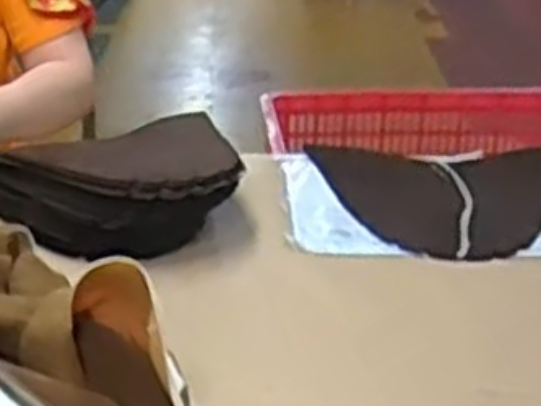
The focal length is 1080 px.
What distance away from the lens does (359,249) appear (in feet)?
3.339

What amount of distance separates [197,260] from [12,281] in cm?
24.0

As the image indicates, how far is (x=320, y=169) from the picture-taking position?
1.155 metres

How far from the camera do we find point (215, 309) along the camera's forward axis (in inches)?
35.53

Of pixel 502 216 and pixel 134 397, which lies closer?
pixel 134 397

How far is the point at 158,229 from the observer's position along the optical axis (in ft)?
3.251

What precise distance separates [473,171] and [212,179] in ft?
1.027

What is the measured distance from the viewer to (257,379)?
0.838 meters

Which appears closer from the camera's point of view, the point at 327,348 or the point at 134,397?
the point at 134,397

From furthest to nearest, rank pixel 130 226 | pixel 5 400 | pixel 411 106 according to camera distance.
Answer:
pixel 411 106
pixel 130 226
pixel 5 400

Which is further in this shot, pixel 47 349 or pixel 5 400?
pixel 47 349

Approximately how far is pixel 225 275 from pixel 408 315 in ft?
0.520

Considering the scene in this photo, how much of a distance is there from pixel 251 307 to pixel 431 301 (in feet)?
0.523

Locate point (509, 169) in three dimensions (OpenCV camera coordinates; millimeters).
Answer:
(242, -35, 1152)

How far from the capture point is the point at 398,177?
1.132 metres

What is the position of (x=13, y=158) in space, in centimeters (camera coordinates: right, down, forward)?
(-24.9, -4.3, 102.6)

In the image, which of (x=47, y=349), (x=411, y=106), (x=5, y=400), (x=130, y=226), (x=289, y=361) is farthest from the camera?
(x=411, y=106)

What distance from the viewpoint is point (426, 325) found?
929 millimetres

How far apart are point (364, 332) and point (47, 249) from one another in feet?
1.002

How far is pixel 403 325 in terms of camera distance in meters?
0.925

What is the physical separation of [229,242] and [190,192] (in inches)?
3.33

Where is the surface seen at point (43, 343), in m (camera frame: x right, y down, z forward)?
(-0.154, 0.096, 0.720)

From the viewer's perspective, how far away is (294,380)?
84.3 cm
